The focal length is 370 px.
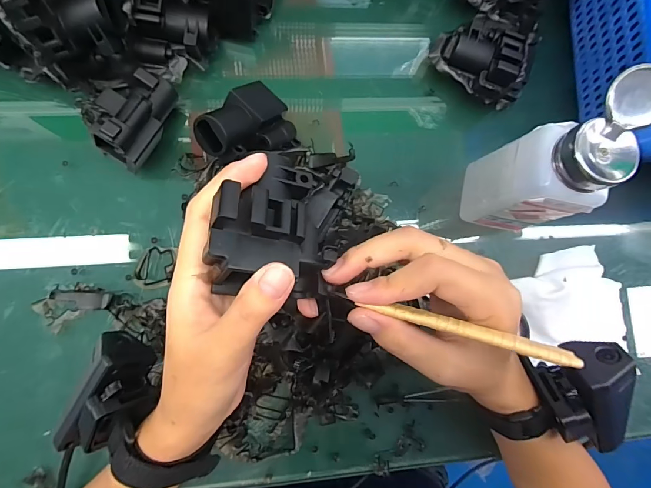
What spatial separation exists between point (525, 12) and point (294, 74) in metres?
0.410

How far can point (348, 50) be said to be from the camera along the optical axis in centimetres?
67.9

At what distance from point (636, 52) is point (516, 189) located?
142 millimetres

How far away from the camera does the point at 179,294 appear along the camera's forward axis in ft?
0.581

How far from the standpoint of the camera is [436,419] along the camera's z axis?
312mm

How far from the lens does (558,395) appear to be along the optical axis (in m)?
0.216

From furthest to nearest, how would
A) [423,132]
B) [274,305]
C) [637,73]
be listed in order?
1. [423,132]
2. [637,73]
3. [274,305]

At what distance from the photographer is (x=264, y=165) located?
17.7 centimetres

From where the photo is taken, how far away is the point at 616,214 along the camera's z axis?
514 mm

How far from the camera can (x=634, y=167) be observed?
0.214m

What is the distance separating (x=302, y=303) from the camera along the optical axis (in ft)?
0.670

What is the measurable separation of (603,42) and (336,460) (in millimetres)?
407

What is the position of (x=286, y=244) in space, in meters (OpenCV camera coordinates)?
(-0.019, 0.000, 0.173)

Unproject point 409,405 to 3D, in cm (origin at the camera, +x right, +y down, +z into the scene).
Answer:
(7.1, 13.6, 31.0)

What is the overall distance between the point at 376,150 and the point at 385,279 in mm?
710

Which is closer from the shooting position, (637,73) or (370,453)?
(637,73)

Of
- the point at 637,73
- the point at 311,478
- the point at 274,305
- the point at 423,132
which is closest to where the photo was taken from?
the point at 274,305

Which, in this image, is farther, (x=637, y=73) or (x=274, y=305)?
(x=637, y=73)

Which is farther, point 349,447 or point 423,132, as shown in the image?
point 423,132

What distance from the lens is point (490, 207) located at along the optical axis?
286mm

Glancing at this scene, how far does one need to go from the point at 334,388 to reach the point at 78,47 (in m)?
0.322

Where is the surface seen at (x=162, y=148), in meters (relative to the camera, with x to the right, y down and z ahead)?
(-0.142, -0.083, 0.318)

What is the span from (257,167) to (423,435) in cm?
26.6
